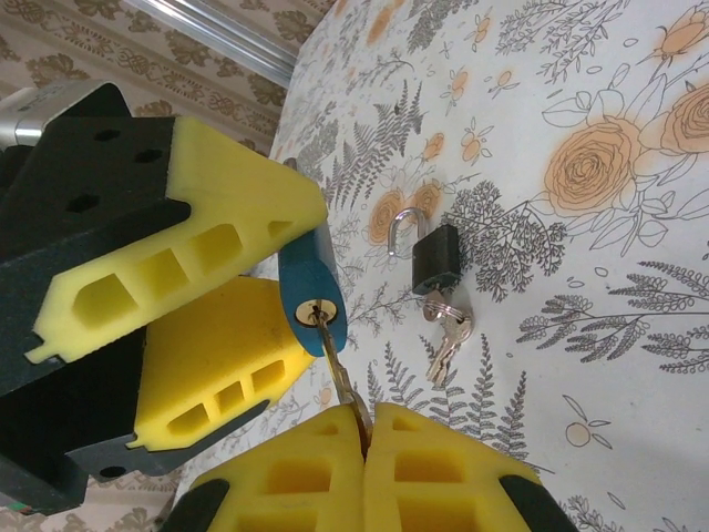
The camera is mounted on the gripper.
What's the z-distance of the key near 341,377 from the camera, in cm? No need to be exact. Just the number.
10
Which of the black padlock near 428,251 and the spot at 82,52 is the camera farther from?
spot at 82,52
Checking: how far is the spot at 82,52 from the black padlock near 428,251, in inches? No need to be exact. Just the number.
25
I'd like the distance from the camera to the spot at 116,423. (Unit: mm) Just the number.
106
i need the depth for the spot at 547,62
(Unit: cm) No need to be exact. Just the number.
21
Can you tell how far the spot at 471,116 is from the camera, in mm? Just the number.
253
